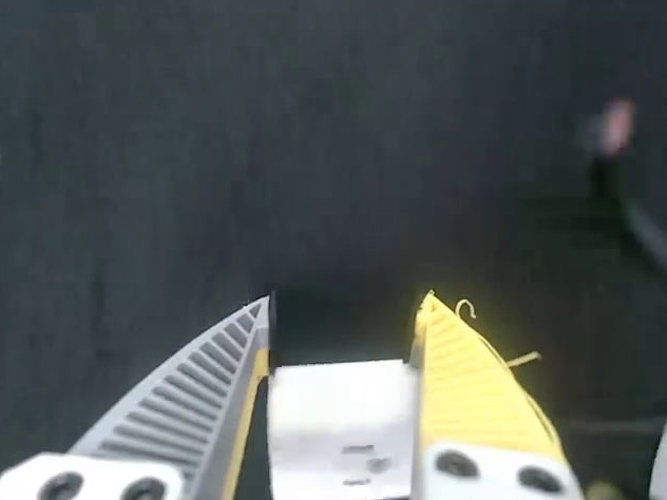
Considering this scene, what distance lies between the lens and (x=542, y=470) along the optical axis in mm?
74

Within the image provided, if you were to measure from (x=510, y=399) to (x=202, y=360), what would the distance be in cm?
6.1

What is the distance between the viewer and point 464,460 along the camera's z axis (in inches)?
2.95

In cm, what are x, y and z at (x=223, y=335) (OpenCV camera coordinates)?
(-2.5, 1.9, 10.8)

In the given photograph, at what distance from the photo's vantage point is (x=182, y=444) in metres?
0.08

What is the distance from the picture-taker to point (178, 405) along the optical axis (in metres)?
0.09

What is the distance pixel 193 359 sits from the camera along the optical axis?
10.0 centimetres

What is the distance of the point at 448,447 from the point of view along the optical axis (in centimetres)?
7.6

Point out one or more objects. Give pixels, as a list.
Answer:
- white block (341, 428)

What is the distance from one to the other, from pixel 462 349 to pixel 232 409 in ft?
0.16

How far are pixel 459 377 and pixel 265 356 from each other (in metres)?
0.04

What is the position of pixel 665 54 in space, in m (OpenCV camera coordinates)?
(0.085, -0.050, 0.124)

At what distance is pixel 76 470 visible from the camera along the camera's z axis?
0.229 feet

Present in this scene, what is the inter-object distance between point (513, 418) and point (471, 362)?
1.6 centimetres

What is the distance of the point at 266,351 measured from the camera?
0.11m
